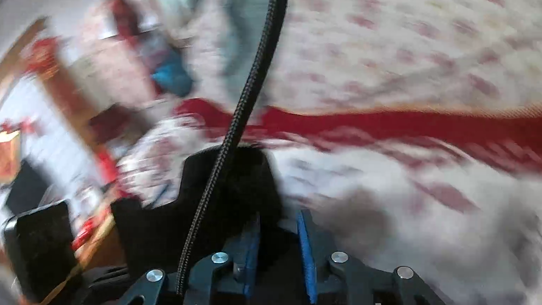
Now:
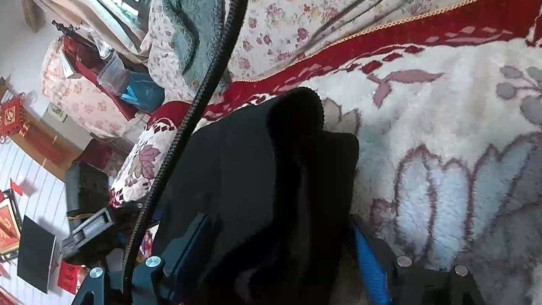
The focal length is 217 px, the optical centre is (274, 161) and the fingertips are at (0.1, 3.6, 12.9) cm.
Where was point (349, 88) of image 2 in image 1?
[386, 182]
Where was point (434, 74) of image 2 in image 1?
[469, 202]
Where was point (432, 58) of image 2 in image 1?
[473, 179]
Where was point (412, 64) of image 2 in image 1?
[453, 178]
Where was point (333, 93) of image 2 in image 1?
[372, 182]
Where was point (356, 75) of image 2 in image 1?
[399, 168]
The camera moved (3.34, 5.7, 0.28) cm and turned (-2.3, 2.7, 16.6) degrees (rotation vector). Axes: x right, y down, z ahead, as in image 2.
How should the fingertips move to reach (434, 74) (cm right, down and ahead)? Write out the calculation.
Match in image 1: (469, 202)
Lens distortion: too large to triangulate
Depth ≈ 14.1 cm
Right of the camera ≈ 14.0 cm
Down from the camera ≈ -7.6 cm
From the fingertips = (right, down, depth) - fingertips = (14.0, -7.6, 14.1) - (0.1, 3.6, 12.9) = (13.9, -11.2, 1.2) cm
Would the fingertips close on that exact spot? no
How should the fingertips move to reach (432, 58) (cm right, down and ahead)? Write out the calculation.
Match in image 1: (473, 179)
Lens distortion: too large to triangulate
Depth ≈ 15.5 cm
Right of the camera ≈ 15.8 cm
Down from the camera ≈ -10.2 cm
From the fingertips = (right, down, depth) - fingertips = (15.8, -10.2, 15.5) - (0.1, 3.6, 12.9) = (15.7, -13.8, 2.6) cm
Would the fingertips close on that exact spot? no
